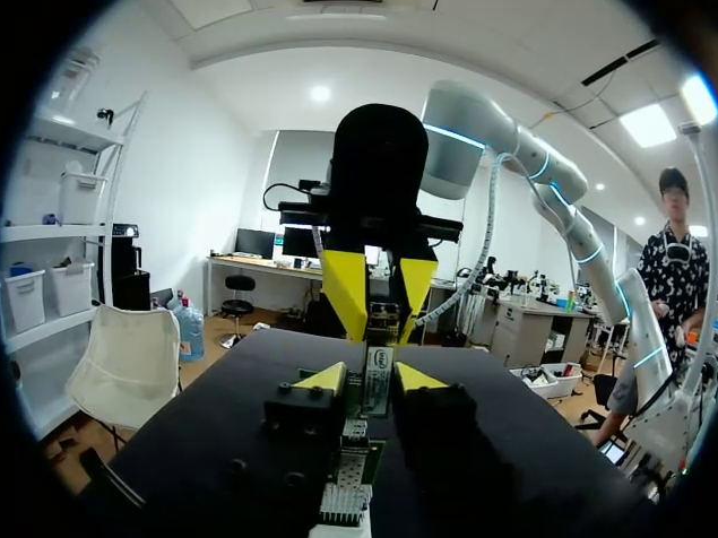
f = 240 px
Q1. Now determine: the spot at (x=256, y=139) or the optical module at (x=378, y=382), which is farther from the camera?
A1. The spot at (x=256, y=139).

Q2. Camera distance of the spot at (x=286, y=353) in cm? Roughly is fine. Write numbers in words.
A2. Fifty-one centimetres.

Q3. camera to the spot at (x=524, y=184) distance pls
Answer in cm. Roughly is fine. Write numbers in words.
A3. Two hundred seventy-five centimetres.

Q4. Give the depth of the spot at (x=271, y=320) relative to the camera. Answer in cm. Roughly is fine. Write numbers in words.
A4. Two hundred seventy-nine centimetres.

Q5. Distance of the spot at (x=265, y=172) from camera < 440 centimetres? Reply YES or NO.
A5. YES.

Q6. Where along the depth axis is the spot at (x=477, y=206), counting from the camera in cm? Roughly is fine. Write numbers in words.
A6. Two hundred ninety-one centimetres.

